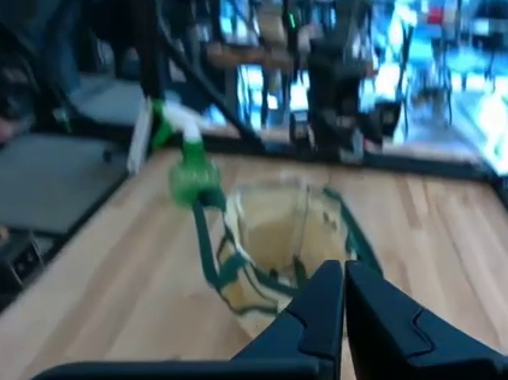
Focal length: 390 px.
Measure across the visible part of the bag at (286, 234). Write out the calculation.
Actual span ≈ 16.9 cm
Edge pixels: (205, 277), (344, 205)
Span in pixels = √((344 - 205)² + (277 - 205)²) = 157 px
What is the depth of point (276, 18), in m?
1.76
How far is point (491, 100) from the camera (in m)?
3.95
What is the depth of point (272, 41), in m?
1.68
